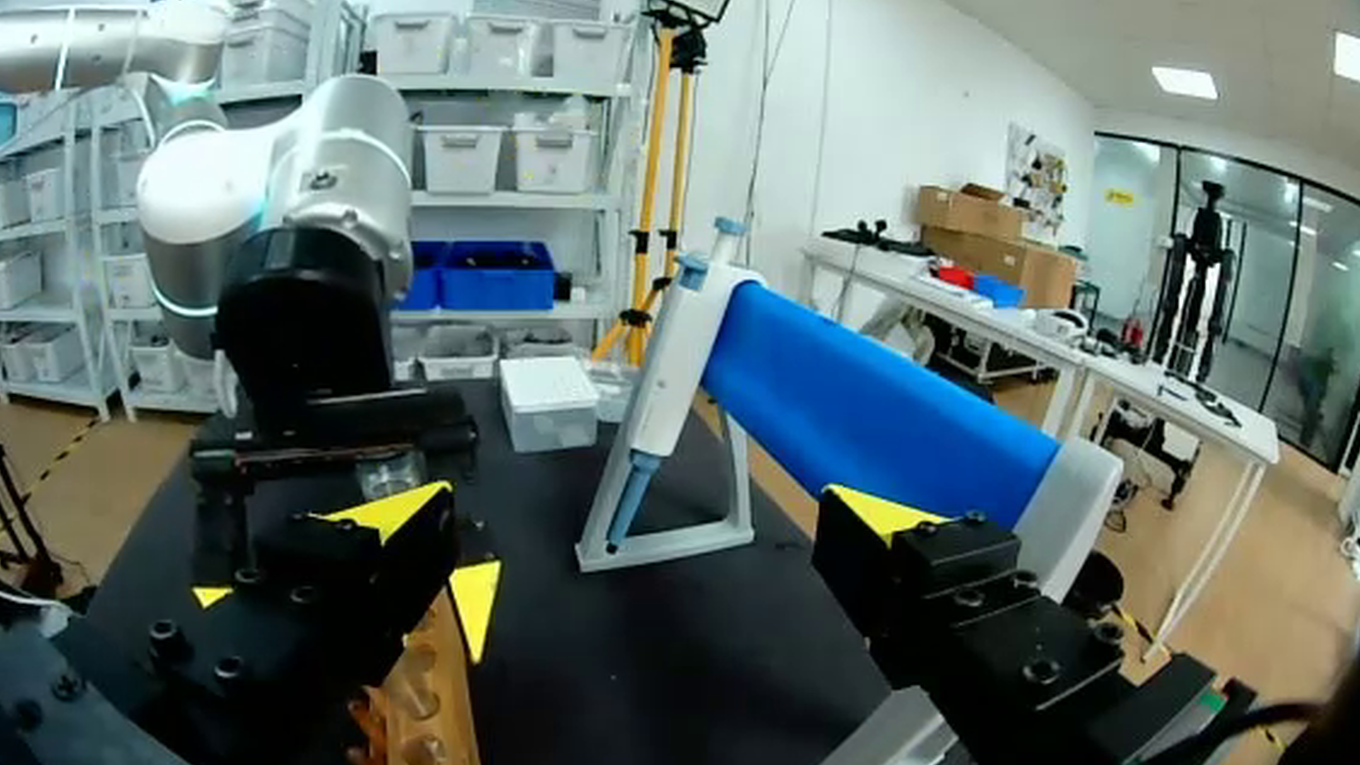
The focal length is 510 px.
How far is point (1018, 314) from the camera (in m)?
1.543
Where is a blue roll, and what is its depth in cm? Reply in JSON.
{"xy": [885, 404], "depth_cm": 17.5}
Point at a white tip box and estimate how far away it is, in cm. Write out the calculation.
Position in the image: (547, 399)
Endpoints: (501, 407), (597, 397)
Size in the image = sqrt((597 - 501)^2 + (407 - 397)^2) = 97 px
True size: about 11.3 cm
Distance = focal length * true size / size in the image = 510 * 11.3 / 97 = 59.4 cm
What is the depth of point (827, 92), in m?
2.582
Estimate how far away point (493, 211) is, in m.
2.232
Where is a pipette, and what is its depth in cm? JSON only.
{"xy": [655, 399], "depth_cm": 29.1}
